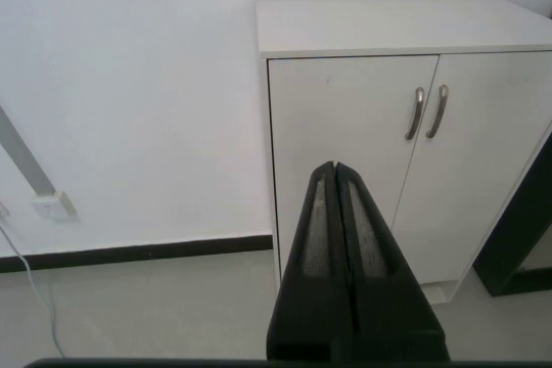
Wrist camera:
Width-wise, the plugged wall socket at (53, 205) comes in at 8.8 cm.
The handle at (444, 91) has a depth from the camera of 53.0 cm.
